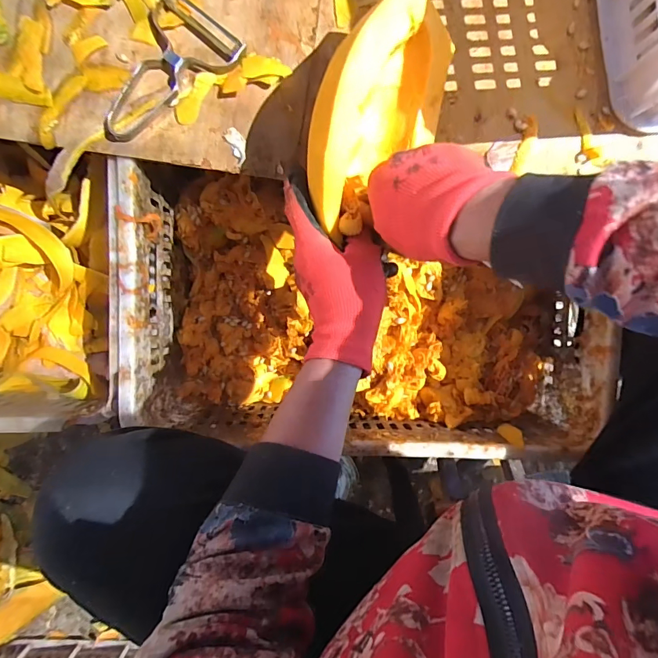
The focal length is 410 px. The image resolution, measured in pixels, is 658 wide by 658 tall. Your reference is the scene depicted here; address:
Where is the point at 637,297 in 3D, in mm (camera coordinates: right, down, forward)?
(148, -15, 196)

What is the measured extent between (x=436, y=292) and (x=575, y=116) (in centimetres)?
22.4

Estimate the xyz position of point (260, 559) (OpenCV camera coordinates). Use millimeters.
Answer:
(-41, 137, 244)

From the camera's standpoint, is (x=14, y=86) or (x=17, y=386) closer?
(x=14, y=86)

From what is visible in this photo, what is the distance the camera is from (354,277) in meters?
0.303

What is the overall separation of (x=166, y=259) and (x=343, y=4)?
32.1 centimetres

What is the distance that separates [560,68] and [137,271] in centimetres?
46.5

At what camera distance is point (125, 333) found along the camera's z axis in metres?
0.403

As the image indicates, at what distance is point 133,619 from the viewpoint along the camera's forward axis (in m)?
0.310

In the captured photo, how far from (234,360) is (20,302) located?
0.250 metres

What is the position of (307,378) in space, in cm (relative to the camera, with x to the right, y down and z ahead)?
(-1.5, 3.6, 29.5)

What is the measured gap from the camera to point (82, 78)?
38.4 cm

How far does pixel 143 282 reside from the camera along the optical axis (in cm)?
42.0

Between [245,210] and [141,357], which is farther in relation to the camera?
[245,210]

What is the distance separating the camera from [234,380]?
543mm

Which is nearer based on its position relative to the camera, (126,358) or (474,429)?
(126,358)

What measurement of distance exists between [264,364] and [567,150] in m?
0.434

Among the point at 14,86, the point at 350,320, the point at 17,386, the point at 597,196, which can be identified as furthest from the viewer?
the point at 17,386

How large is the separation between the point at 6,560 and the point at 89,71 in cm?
73.9

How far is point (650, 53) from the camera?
0.364 metres

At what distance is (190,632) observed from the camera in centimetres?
21.6

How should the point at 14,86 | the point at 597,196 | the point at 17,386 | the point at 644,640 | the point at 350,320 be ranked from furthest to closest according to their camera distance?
the point at 17,386 > the point at 14,86 > the point at 350,320 > the point at 597,196 > the point at 644,640

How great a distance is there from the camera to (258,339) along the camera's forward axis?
56.2 cm
